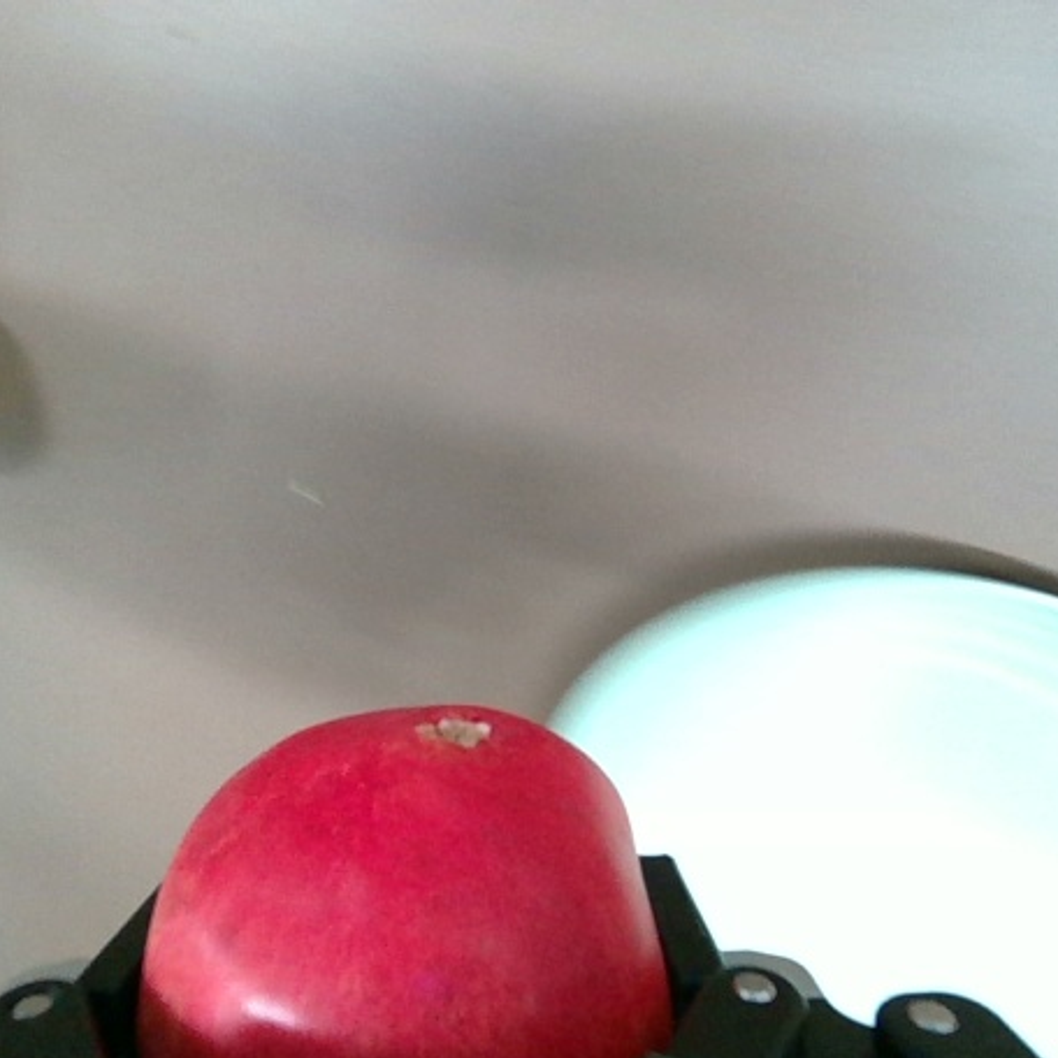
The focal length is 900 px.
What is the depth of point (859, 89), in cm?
21.8
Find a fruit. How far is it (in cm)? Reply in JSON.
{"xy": [404, 926], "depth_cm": 9.9}
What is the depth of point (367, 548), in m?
0.329
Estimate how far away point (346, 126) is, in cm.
27.0
